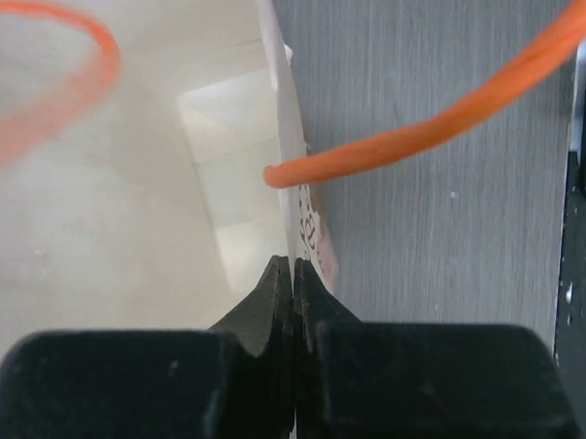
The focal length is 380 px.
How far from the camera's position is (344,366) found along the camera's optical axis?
3.3 centimetres

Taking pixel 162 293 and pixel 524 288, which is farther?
pixel 162 293

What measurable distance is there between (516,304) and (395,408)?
1.280 feet

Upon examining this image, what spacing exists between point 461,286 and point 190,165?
290mm

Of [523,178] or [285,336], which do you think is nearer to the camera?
[285,336]

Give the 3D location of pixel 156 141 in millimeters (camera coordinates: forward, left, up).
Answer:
(376, 134, 77)

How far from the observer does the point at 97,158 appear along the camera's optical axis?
1.239 feet

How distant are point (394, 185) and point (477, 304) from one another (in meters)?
0.140

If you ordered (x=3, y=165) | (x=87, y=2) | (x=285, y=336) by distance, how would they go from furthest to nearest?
1. (x=3, y=165)
2. (x=87, y=2)
3. (x=285, y=336)

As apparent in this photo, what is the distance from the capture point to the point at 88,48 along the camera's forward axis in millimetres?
356

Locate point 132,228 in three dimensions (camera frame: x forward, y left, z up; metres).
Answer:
(0.388, 0.162, -0.009)

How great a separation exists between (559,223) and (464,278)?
98 mm

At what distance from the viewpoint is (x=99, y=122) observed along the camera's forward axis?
1.219 feet

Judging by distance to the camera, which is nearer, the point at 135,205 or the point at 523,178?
the point at 523,178

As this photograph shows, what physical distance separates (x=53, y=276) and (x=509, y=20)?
50.6 centimetres

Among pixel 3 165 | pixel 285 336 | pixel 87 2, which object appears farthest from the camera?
pixel 3 165

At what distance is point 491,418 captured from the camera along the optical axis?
0.097 ft

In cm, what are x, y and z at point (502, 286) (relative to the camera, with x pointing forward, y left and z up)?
(35.8, -20.0, -6.3)

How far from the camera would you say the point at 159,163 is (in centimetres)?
38.0

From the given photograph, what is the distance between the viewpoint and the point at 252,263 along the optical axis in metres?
0.392

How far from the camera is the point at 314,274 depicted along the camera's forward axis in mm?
120

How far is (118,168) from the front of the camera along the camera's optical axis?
1.245 feet

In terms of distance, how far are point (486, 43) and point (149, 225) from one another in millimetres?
370
